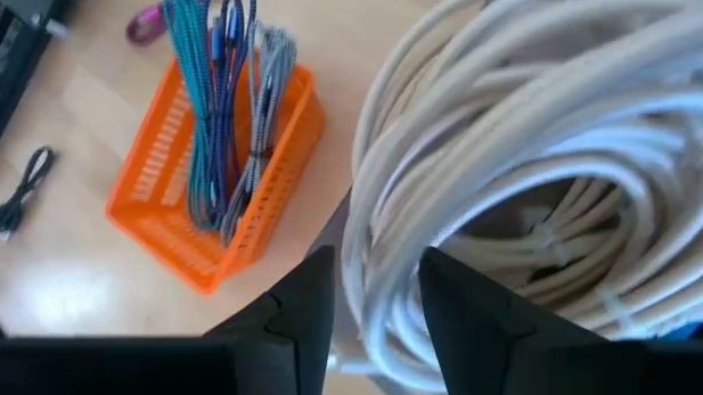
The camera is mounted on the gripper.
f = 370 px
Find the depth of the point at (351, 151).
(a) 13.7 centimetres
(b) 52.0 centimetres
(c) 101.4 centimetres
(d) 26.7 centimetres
d
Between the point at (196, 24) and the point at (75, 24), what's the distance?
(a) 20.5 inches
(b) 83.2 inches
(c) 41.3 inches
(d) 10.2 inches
d
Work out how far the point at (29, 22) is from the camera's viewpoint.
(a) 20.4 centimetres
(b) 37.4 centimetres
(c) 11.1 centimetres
b
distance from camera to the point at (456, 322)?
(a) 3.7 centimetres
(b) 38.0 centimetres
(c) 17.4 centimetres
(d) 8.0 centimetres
d
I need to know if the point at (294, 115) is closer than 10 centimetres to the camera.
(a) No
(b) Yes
a
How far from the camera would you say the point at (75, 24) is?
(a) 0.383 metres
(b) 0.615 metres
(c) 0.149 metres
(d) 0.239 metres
a
